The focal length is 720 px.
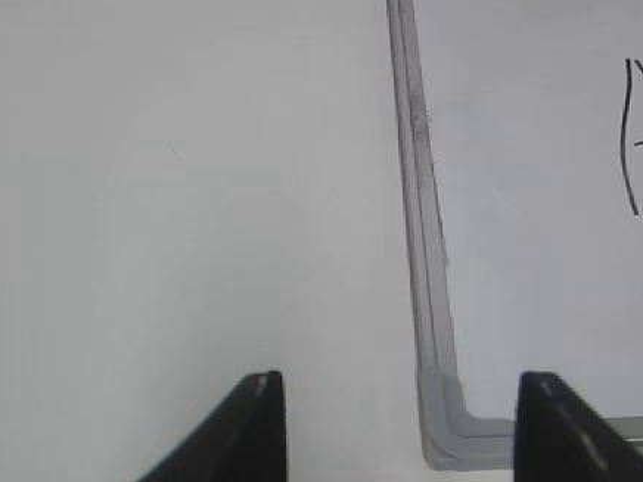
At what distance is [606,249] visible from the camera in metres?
0.41

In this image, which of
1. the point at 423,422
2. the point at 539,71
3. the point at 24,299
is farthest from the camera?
the point at 539,71

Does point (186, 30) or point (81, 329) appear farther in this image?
point (186, 30)

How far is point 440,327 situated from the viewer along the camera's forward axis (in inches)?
15.07

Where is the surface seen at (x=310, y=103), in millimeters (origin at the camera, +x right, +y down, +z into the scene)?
(-8, -95, 503)

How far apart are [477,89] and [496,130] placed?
0.04 metres

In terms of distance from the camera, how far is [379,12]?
56.4 centimetres

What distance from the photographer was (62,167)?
1.556ft

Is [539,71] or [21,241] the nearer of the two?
[21,241]

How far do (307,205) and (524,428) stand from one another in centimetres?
34.5

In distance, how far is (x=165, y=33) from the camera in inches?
21.90

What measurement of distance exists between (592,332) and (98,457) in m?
0.26

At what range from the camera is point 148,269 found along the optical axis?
422 mm

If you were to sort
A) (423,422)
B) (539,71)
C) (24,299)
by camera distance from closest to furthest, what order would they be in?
(423,422), (24,299), (539,71)

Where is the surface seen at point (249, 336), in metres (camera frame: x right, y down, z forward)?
(-0.038, 0.051, 0.392)

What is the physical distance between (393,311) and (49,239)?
8.09 inches

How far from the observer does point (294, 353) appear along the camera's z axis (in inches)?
15.13

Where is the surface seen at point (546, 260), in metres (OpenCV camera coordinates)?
(0.129, 0.011, 0.407)

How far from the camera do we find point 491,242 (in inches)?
16.40

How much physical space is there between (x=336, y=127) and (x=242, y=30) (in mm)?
129

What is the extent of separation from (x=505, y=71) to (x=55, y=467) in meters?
0.38

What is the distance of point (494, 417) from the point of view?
13.81 inches

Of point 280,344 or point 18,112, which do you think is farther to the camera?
point 18,112
